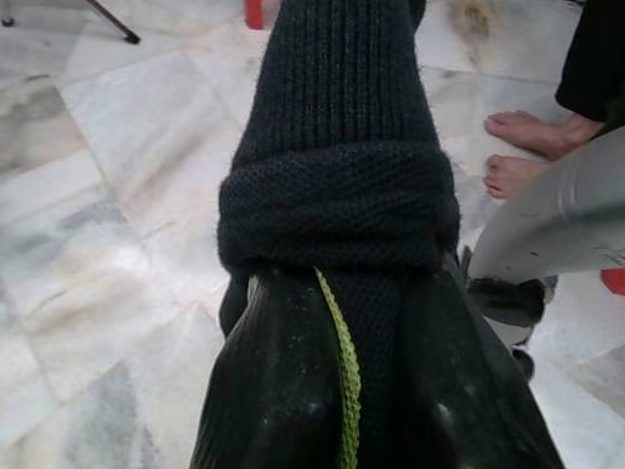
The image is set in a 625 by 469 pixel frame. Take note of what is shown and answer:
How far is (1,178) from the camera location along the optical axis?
1138 mm

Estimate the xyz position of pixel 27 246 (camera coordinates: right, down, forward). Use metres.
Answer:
(-0.613, 0.024, 1.054)

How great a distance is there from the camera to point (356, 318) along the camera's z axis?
6.8 cm

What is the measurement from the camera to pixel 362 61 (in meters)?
0.079

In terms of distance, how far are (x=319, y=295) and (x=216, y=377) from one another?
18 mm

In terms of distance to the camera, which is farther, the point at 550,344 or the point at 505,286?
the point at 550,344

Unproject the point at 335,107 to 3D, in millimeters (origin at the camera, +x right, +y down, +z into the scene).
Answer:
(4, -20, 78)

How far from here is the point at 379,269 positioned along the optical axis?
72mm

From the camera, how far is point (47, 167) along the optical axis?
113.6 centimetres

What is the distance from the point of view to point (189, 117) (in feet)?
3.790

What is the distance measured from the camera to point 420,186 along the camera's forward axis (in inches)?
2.98

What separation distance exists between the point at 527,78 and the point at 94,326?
1.065 m

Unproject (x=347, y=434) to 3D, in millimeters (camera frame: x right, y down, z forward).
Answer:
(4, 25, 63)

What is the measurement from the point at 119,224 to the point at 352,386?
1.073 m

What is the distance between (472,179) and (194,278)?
60.2 centimetres

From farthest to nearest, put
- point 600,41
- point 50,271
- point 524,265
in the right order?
point 50,271, point 600,41, point 524,265

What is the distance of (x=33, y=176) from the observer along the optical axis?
1129 millimetres

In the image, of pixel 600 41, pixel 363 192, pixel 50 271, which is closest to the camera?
pixel 363 192

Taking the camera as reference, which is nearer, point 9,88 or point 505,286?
point 505,286

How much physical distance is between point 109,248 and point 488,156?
0.820 metres

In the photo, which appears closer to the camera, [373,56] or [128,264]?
[373,56]

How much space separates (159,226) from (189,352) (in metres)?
0.280

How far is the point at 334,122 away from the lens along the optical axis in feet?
0.254
